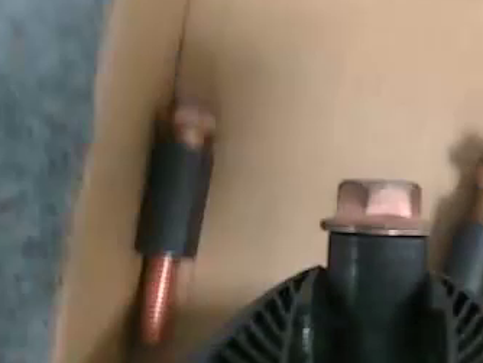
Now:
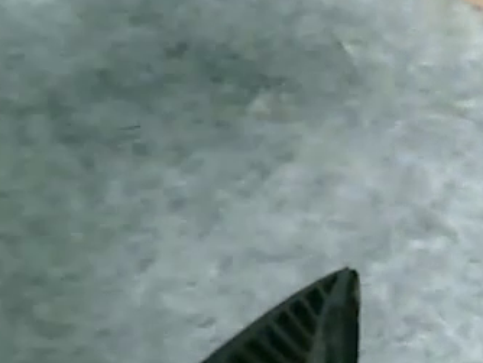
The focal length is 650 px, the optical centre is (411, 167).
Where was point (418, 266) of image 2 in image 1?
out of view
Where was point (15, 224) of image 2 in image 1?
out of view
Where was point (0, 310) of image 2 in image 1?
out of view
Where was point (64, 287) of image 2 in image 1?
out of view
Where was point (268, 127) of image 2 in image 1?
out of view
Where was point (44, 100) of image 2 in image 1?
out of view
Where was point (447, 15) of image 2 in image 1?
out of view
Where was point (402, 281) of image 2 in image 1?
out of view
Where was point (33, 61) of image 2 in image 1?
out of view
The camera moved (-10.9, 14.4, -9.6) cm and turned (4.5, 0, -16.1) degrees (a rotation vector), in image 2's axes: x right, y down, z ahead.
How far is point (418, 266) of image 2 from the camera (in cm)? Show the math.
Same point in image 1: out of view, so can't triangulate
Estimated depth ≈ 26.5 cm
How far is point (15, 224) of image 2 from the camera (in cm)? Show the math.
Same point in image 1: out of view, so can't triangulate
Estimated depth ≈ 24.5 cm
